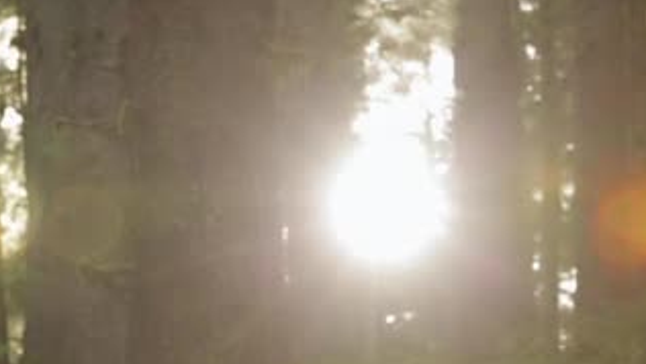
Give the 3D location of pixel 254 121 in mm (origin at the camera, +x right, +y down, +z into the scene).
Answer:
(-304, -268, 6839)

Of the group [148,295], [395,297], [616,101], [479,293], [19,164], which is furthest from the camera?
[395,297]

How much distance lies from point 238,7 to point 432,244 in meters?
16.6

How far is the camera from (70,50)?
13715mm

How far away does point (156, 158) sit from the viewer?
666 cm

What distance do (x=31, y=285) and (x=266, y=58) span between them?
274 inches

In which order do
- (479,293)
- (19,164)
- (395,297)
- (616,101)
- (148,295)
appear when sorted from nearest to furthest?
(148,295) → (616,101) → (479,293) → (19,164) → (395,297)

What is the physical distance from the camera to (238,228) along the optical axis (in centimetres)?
669

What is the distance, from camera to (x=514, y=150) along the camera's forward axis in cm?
1465

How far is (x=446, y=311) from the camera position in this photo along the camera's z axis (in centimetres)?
1499

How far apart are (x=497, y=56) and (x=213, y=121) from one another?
326 inches

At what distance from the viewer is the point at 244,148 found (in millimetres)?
6755

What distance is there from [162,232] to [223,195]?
31cm

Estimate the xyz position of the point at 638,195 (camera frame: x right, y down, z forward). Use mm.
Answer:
(2472, 106, 12316)

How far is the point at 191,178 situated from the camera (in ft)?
21.8

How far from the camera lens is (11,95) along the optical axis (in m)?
21.5

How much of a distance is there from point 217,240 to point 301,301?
33.5 feet

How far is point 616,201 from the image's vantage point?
1236 centimetres

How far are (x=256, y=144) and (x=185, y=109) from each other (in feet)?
1.26

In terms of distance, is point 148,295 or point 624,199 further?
point 624,199

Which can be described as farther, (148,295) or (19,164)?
(19,164)

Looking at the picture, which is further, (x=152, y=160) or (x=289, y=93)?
(x=289, y=93)

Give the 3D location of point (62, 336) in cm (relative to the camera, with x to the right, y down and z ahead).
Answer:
(-228, 135, 1336)
